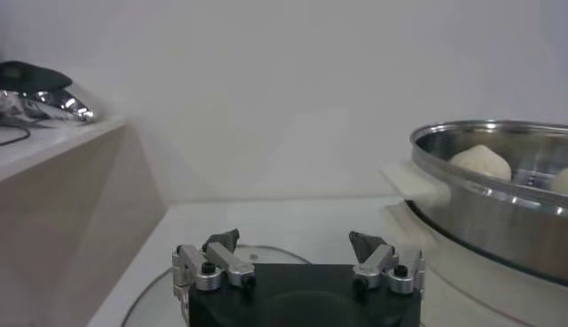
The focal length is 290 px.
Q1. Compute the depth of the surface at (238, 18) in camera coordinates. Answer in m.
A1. Approximately 0.557m.

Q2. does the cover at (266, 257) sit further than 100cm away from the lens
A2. no

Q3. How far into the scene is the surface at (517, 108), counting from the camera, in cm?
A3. It's about 62.7cm away.

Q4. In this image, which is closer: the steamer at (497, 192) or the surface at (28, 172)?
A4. The steamer at (497, 192), I think.

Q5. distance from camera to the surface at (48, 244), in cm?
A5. Around 72.1cm.

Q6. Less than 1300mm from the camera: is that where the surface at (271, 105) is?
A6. yes

